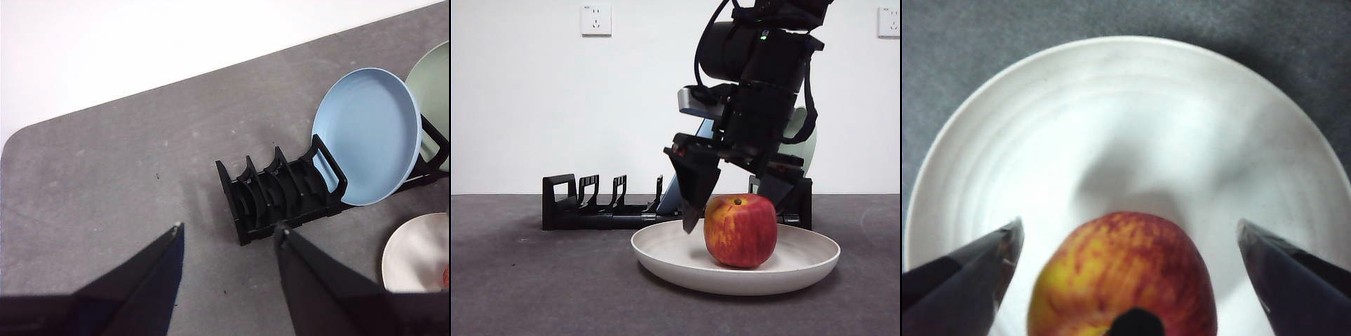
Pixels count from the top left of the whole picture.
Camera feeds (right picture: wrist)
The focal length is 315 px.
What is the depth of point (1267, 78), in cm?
15.5
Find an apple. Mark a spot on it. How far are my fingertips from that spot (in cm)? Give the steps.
Where the fingertips would meet: at (1131, 227), depth ≈ 13.4 cm
Apple: at (1125, 277), depth ≈ 9.7 cm
Forward = object depth − fingertip depth = 9.7 − 13.4 = -3.7 cm
Right of the fingertips ≈ -0.2 cm
Down from the fingertips ≈ 0.8 cm
Straight-line distance = √(forward² + right² + down²) = √((-3.7)² + (-0.2)² + 0.8²) = 3.8 cm
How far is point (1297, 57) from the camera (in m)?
0.153
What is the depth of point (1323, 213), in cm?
13.9
